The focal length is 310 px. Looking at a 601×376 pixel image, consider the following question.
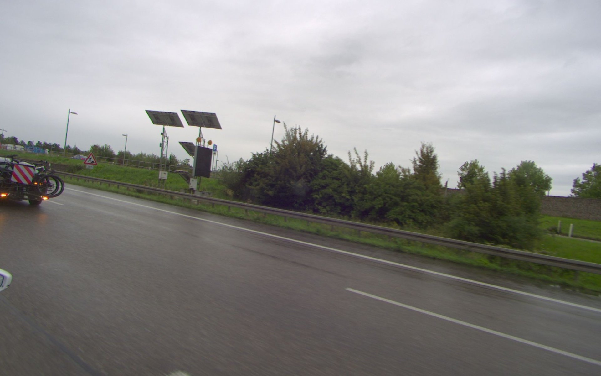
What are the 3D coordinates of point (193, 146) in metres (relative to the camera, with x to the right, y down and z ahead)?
(-7.84, -3.48, 22.42)

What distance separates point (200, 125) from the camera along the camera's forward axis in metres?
22.8

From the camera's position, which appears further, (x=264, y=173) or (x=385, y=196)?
(x=264, y=173)

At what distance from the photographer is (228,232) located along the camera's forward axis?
10.4m

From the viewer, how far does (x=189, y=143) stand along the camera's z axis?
22297mm

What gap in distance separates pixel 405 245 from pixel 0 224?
1367 centimetres

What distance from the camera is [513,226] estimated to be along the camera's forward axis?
13.1 metres

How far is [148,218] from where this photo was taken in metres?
11.2

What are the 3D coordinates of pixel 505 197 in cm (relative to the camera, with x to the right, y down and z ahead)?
(889, 5, 1345)

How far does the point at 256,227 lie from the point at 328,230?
4.96m

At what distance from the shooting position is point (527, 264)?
10.6 meters

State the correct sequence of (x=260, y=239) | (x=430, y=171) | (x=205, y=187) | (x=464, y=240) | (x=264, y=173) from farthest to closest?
(x=205, y=187)
(x=264, y=173)
(x=430, y=171)
(x=464, y=240)
(x=260, y=239)

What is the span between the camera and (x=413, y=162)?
62.5 ft

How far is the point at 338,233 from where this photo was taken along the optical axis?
13327 millimetres

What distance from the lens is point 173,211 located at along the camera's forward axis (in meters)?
14.7

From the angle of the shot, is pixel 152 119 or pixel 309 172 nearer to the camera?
pixel 309 172

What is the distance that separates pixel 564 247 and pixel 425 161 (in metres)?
7.86

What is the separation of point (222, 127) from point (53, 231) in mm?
16615

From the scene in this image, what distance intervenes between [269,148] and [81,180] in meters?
17.9

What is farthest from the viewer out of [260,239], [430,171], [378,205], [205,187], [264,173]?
[205,187]

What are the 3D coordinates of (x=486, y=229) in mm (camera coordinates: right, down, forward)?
(8028, 1370, 13437)

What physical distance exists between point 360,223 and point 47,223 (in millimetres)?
12472

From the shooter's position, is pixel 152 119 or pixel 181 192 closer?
pixel 181 192
